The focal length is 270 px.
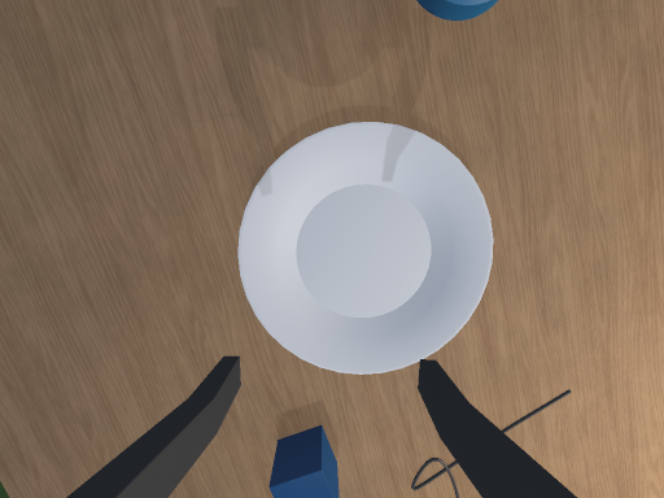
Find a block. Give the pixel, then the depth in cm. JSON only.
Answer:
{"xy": [305, 467], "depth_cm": 23.0}

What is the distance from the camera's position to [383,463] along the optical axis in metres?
0.279

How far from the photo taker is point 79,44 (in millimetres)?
208

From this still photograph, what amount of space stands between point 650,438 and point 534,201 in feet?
0.964

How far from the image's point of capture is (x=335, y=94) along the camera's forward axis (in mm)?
221

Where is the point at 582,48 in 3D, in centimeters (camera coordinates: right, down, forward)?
(20.7, -16.5, 22.2)

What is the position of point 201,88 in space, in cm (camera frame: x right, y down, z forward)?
(-10.5, -12.9, 21.6)

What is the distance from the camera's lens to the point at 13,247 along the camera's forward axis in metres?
0.231

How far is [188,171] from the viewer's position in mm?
226

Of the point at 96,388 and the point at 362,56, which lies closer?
the point at 362,56

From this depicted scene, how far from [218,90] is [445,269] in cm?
24.2

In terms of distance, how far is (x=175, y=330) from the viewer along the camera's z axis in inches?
9.76

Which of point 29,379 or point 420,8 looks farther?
point 29,379

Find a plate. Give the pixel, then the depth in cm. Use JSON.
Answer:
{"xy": [365, 248], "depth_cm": 23.8}

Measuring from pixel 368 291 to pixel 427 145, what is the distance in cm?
13.0

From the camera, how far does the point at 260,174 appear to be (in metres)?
0.229

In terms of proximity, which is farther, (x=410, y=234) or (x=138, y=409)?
(x=138, y=409)

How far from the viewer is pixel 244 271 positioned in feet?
0.721

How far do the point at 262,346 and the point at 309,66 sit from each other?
0.808ft
